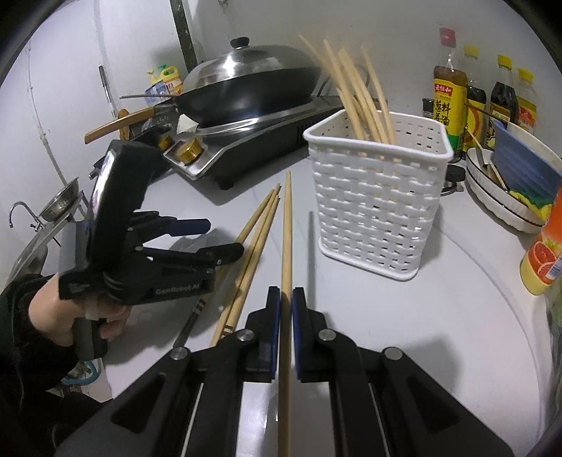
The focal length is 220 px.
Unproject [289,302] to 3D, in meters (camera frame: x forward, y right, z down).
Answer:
(0.122, 0.003, 0.039)

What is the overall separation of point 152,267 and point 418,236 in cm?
18.8

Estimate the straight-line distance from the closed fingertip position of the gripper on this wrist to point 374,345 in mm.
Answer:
79

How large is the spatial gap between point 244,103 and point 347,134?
21.1 centimetres

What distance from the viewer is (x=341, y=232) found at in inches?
6.72

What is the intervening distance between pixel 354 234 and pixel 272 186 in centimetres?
18.9

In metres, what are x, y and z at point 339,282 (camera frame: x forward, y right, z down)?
(0.181, 0.048, 0.040)

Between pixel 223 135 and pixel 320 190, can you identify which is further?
pixel 223 135

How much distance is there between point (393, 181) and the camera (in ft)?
0.376

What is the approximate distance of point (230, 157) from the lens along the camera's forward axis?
0.941ft

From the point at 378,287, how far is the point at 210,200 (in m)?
0.273

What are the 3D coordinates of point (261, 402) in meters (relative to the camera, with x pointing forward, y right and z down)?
(0.118, -0.016, 0.117)

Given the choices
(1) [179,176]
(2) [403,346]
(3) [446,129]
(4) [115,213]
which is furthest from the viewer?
(1) [179,176]

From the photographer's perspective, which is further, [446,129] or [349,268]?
[446,129]

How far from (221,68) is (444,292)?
0.448 metres

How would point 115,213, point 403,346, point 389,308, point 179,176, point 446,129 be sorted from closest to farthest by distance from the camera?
point 115,213 → point 403,346 → point 389,308 → point 446,129 → point 179,176

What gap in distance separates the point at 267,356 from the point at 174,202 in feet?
1.176

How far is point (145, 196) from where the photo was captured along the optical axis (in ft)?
1.374

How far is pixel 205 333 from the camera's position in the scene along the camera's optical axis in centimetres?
16.5

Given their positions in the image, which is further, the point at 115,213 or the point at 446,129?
the point at 446,129

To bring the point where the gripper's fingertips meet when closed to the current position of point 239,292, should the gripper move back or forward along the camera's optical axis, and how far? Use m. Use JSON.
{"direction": "forward", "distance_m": 0.058}

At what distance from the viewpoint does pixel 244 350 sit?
72 mm

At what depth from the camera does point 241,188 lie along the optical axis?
1.093 ft

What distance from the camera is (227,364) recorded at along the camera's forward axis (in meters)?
0.062

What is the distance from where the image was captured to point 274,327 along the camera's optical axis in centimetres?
8.6

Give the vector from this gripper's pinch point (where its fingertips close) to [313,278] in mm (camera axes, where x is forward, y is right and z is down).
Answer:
(60, 25, 2)

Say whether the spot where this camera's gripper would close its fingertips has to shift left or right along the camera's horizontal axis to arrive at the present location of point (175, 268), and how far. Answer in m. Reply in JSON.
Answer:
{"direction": "left", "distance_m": 0.082}
